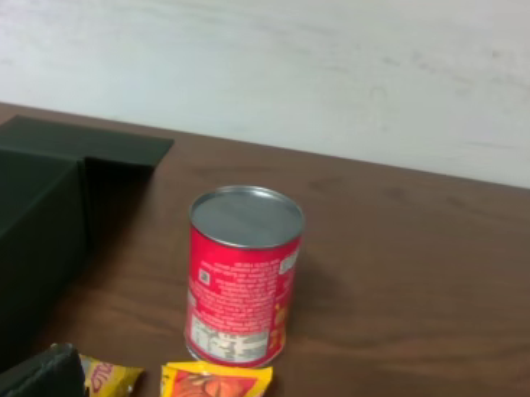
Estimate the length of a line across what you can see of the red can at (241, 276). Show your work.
Actual size ≈ 6.2 cm
Edge pixels: (189, 274), (292, 278)
Size in the image = √((292 - 189)² + (278 - 274)²) = 103 px
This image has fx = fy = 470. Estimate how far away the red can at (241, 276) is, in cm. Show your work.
Depth = focal length · actual size / size in the image = 470 · 6.2 / 103 = 28.3 cm
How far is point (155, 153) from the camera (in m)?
0.554
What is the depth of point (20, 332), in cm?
29.1
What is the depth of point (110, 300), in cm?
34.0
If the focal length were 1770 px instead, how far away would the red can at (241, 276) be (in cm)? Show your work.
Depth = focal length · actual size / size in the image = 1770 · 6.2 / 103 = 106.5 cm
